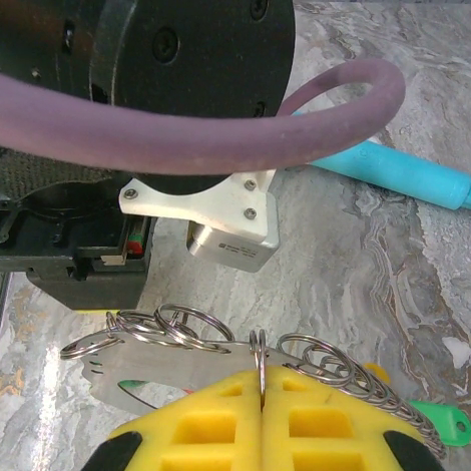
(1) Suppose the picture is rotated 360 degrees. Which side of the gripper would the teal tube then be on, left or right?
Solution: right
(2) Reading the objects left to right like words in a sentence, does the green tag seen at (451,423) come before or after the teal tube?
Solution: after
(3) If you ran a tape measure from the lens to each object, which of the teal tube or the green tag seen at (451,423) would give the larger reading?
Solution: the teal tube
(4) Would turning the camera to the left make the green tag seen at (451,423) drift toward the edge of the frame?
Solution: yes
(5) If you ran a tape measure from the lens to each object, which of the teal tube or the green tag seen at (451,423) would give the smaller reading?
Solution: the green tag
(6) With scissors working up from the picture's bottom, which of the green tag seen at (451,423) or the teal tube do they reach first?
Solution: the green tag
